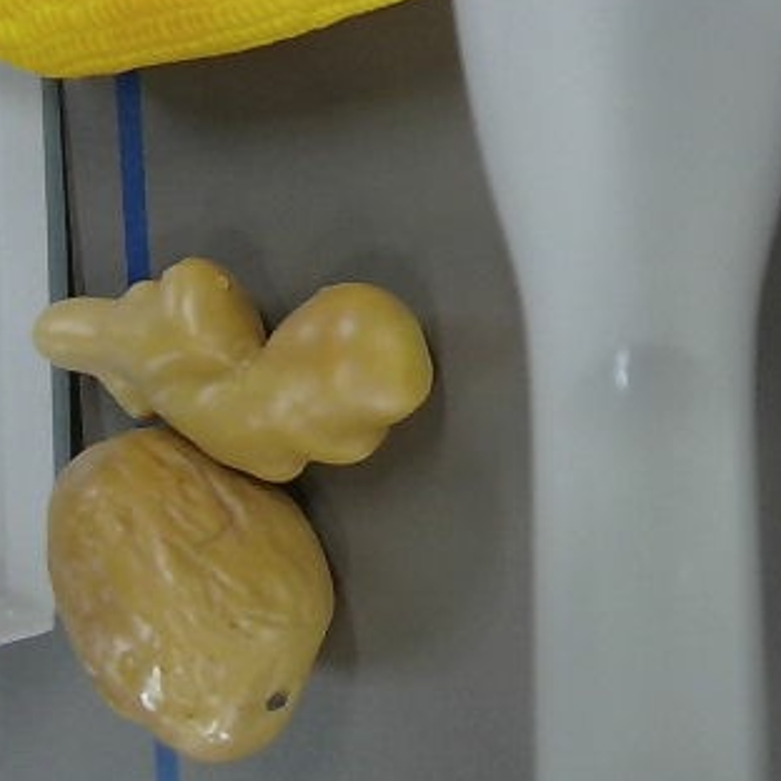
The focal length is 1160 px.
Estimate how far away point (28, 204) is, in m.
0.362
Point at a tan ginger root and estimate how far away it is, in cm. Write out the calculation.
Location: (178, 349)
Endpoints: (216, 459), (242, 293)
Apparent size = sqrt((242 - 216)^2 + (459 - 293)^2) = 168 px
Actual size: about 4.4 cm
Depth = focal length * actual size / apparent size = 1160 * 4.4 / 168 = 30.4 cm
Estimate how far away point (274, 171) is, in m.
0.315
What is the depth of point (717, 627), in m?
0.125
